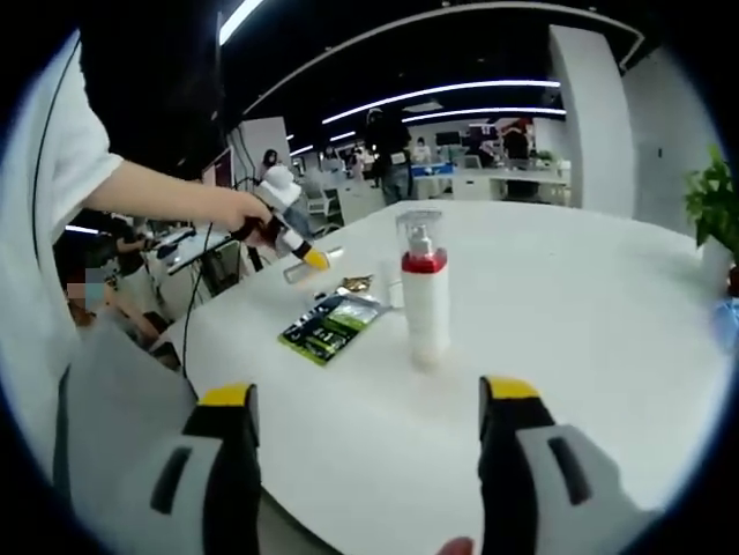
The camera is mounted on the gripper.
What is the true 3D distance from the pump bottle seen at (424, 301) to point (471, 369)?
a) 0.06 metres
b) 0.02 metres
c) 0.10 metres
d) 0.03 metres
c)
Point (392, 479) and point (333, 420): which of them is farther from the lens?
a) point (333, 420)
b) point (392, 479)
a)
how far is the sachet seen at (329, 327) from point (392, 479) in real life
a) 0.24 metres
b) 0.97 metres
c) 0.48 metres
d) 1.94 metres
a)
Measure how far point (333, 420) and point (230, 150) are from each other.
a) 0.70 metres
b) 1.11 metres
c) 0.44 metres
a)
